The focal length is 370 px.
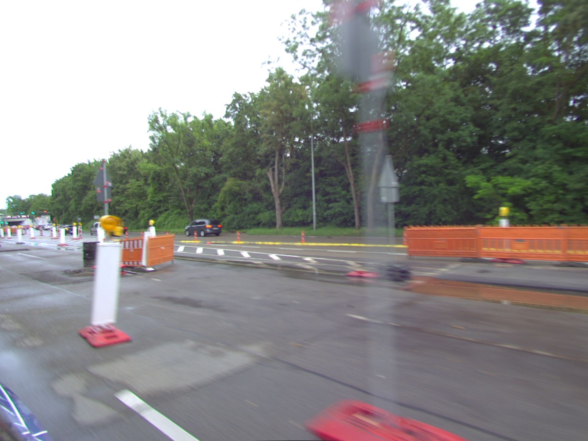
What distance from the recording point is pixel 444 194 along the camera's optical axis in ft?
74.9

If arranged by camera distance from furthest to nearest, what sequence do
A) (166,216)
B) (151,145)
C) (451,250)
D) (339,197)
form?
1. (166,216)
2. (151,145)
3. (339,197)
4. (451,250)

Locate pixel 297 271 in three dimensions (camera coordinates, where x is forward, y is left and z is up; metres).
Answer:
(11.30, -0.09, -1.52)

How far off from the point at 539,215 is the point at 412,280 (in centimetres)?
1643

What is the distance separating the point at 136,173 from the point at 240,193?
3375cm

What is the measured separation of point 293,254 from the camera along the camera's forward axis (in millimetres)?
15540

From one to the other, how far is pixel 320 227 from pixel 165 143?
20.3 m

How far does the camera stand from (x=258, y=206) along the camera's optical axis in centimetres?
3726

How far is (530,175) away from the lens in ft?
68.4

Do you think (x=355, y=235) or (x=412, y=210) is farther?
(x=355, y=235)

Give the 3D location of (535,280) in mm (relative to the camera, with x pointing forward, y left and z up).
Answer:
(8043, -5361, -1288)

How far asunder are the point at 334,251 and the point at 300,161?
22272 millimetres

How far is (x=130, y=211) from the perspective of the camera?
56.8 metres

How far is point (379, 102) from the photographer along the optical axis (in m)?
2.07

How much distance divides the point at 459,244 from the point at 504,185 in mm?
12004

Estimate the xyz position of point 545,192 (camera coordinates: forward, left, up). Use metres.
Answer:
(20.17, -14.04, 1.54)

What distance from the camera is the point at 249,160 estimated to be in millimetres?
48968

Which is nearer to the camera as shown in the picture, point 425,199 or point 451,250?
point 451,250

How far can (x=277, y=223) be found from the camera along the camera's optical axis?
34.5 metres

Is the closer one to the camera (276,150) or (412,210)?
(412,210)

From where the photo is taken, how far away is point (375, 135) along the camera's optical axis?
6.86 ft

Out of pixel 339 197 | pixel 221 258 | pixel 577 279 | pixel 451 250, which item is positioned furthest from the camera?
pixel 339 197

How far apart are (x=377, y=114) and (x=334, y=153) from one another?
25.5 m
